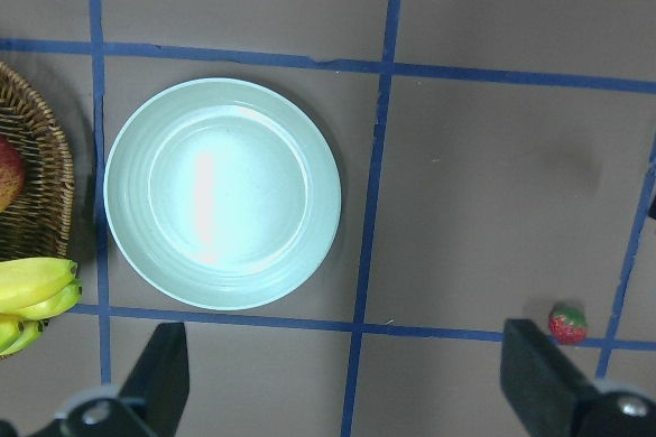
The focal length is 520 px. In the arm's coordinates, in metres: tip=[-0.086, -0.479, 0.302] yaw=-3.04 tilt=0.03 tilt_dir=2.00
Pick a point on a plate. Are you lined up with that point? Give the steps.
Plate: pixel (223, 194)
Going straight down, the gripper lands at: (324, 170)
Gap right in the image ~ -0.087 m
Gap up in the image ~ -0.021 m
Image right, in the arm's axes = (cos(yaw), sin(yaw)) = (cos(-3.04), sin(-3.04)) = (-0.995, -0.101)
Image up, in the arm's axes = (-sin(yaw), cos(yaw)) = (0.101, -0.995)
Move = gap right * image right + gap up * image up = -0.087 * (-0.995, -0.101) + (-0.021) * (0.101, -0.995) = (0.084, 0.030) m
Goal = tip + move = (-0.086, -0.479) + (0.084, 0.030) = (-0.002, -0.449) m
Length of the move = sqrt(0.084**2 + 0.030**2) = 0.089 m
Lined up (within 0.02 m)? 0.089 >= 0.02, so no
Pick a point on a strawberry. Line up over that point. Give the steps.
Strawberry: pixel (567, 321)
Going straight down, the gripper lands at: (324, 170)
Gap right in the image ~ 0.215 m
Gap up in the image ~ -0.140 m
Image right, in the arm's axes = (cos(yaw), sin(yaw)) = (cos(-3.04), sin(-3.04)) = (-0.995, -0.101)
Image up, in the arm's axes = (-sin(yaw), cos(yaw)) = (0.101, -0.995)
Move = gap right * image right + gap up * image up = 0.215 * (-0.995, -0.101) + (-0.140) * (0.101, -0.995) = (-0.228, 0.118) m
Goal = tip + move = (-0.086, -0.479) + (-0.228, 0.118) = (-0.314, -0.361) m
Length of the move = sqrt((-0.228)**2 + 0.118**2) = 0.257 m
Lined up to begin with (within 0.02 m)? 0.257 >= 0.02, so no
